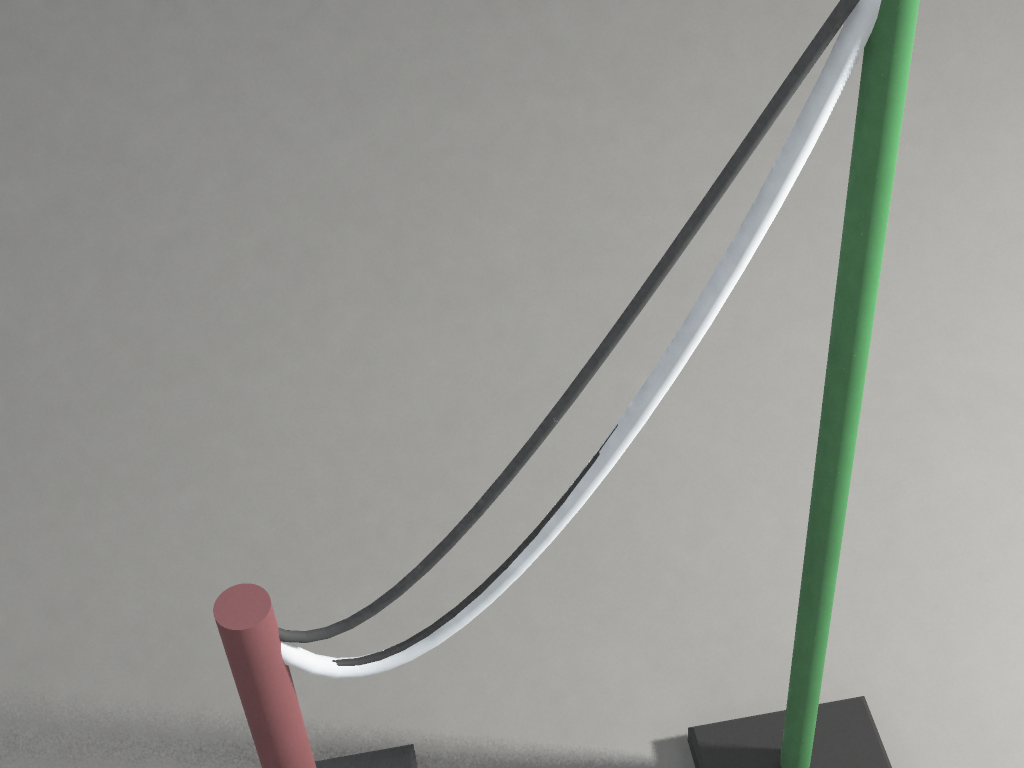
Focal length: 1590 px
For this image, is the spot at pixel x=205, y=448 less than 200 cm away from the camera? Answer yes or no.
Yes.
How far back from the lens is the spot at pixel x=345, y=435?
86.6 cm.
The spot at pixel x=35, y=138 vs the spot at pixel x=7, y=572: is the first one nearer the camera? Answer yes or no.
No.
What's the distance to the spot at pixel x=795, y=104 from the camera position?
105.5 cm.
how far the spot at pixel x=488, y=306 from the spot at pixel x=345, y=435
12.5 cm.
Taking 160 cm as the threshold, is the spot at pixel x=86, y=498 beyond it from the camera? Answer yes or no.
No.
